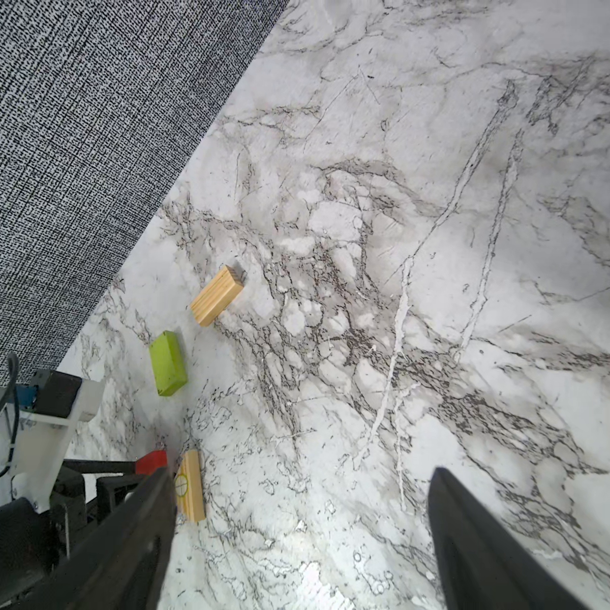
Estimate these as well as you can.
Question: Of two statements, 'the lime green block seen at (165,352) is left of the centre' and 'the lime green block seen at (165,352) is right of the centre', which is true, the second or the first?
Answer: the first

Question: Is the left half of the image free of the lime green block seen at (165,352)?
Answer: no

